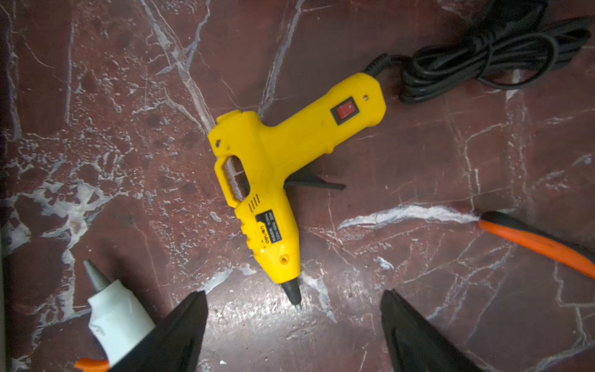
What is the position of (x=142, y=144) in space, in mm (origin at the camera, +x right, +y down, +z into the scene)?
(-112, -27, 156)

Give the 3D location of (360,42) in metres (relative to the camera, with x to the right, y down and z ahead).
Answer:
(0.048, -0.091, 0.146)

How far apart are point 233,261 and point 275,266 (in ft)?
0.148

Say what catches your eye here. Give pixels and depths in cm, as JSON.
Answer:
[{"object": "yellow glue gun", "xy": [276, 154], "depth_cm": 13.3}]

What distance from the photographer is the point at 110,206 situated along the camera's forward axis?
6.37 inches

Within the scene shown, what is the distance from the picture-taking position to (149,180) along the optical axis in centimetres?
15.9

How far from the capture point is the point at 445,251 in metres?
0.161

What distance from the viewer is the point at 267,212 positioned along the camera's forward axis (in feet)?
0.439

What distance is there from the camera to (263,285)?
167 millimetres

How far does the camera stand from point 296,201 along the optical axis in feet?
0.524

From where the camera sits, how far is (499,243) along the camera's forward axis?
0.160 m

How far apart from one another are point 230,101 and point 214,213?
0.079 metres

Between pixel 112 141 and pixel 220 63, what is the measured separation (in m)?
0.097

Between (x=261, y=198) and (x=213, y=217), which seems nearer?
(x=261, y=198)

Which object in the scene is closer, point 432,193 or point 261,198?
point 261,198

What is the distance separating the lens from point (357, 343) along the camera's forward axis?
0.561 ft

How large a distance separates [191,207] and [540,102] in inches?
10.41

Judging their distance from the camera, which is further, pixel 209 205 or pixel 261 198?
pixel 209 205
